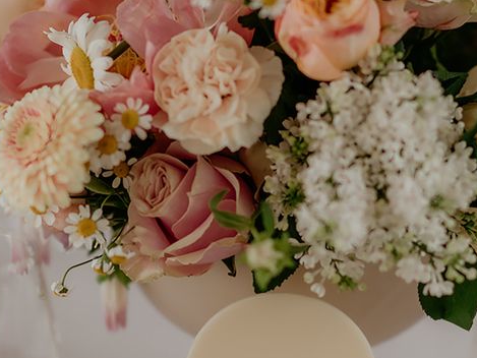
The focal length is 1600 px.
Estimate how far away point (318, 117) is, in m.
0.784
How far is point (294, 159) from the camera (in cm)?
80.3
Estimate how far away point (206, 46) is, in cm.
78.7
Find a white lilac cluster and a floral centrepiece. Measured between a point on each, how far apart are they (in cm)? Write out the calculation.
White lilac cluster: pixel (377, 180), depth ≈ 78.0 cm
Floral centrepiece: pixel (308, 19), depth ≈ 76.9 cm
Gap in the image plane ≈ 8.5 cm
Depth gap = 78.0 − 76.9 = 1.1 cm
Total distance = √(gap in the image plane² + depth gap²) = √(8.5² + 1.1²) = 8.6 cm
